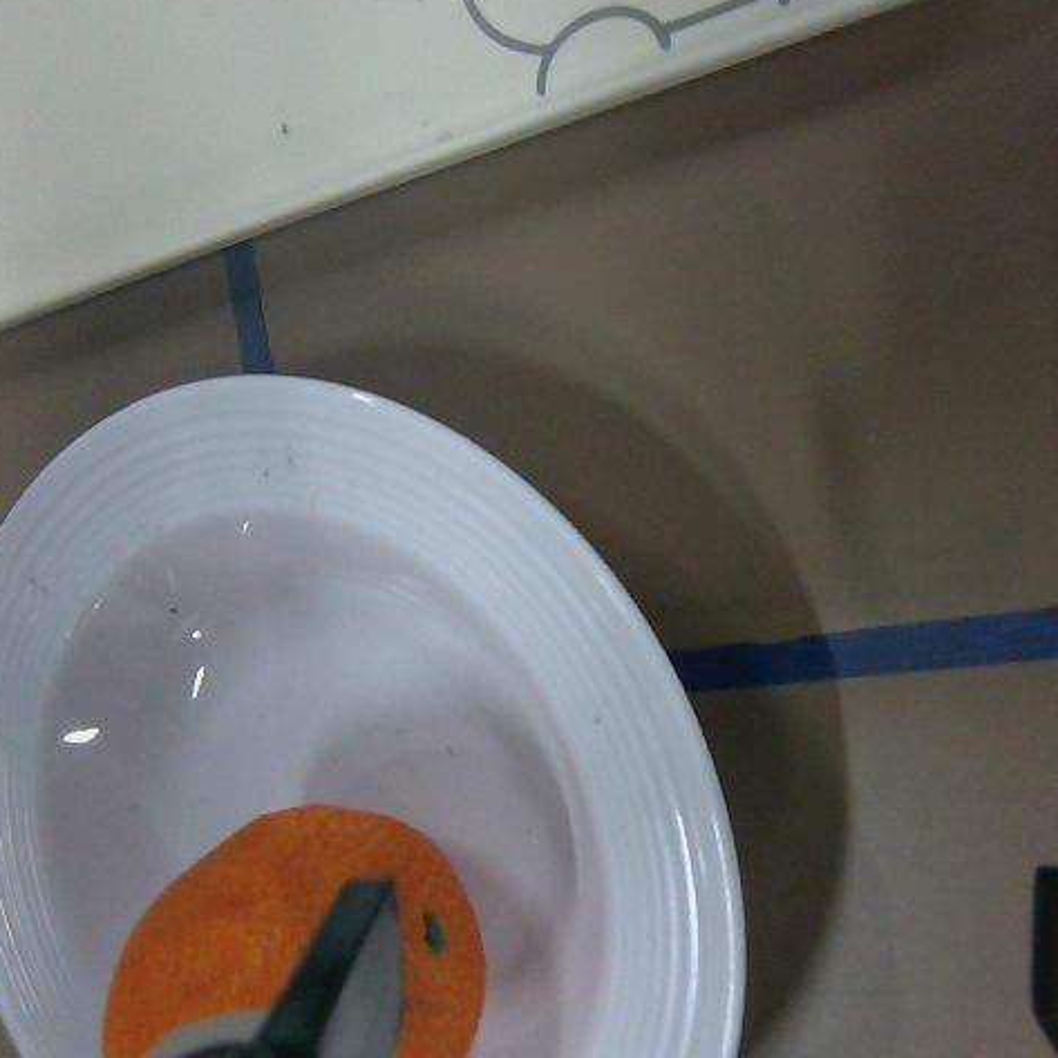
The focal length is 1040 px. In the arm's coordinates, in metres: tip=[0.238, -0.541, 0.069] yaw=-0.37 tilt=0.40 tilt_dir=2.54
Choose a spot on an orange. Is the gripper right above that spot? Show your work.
Orange: pixel (213, 951)
Going straight down, the gripper lands at: (809, 782)
Error right in the image ≈ -0.104 m
Error up in the image ≈ -0.025 m
Image right, in the arm's axes = (cos(yaw), sin(yaw)) = (cos(-0.37), sin(-0.37)) = (0.932, -0.362)
Image up, in the arm's axes = (-sin(yaw), cos(yaw)) = (0.362, 0.932)
Move = error right * image right + error up * image up = -0.104 * (0.932, -0.362) + (-0.025) * (0.362, 0.932) = (-0.106, 0.014) m
New position = tip + move = (0.238, -0.541) + (-0.106, 0.014) = (0.132, -0.527) m
Length of the move = sqrt((-0.106)^2 + 0.014^2) = 0.107 m
Lined up (within 0.02 m)? 0.107 >= 0.02, so no
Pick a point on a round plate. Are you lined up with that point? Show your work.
Round plate: pixel (274, 593)
Going straight down, the gripper lands at: (809, 782)
Error right in the image ≈ -0.127 m
Error up in the image ≈ 0.041 m
Image right, in the arm's axes = (cos(yaw), sin(yaw)) = (cos(-0.37), sin(-0.37)) = (0.932, -0.362)
Image up, in the arm's axes = (-sin(yaw), cos(yaw)) = (0.362, 0.932)
Move = error right * image right + error up * image up = -0.127 * (0.932, -0.362) + 0.041 * (0.362, 0.932) = (-0.104, 0.084) m
New position = tip + move = (0.238, -0.541) + (-0.104, 0.084) = (0.134, -0.457) m
Length of the move = sqrt((-0.104)^2 + 0.084^2) = 0.134 m
Lined up (within 0.02 m)? 0.134 >= 0.02, so no
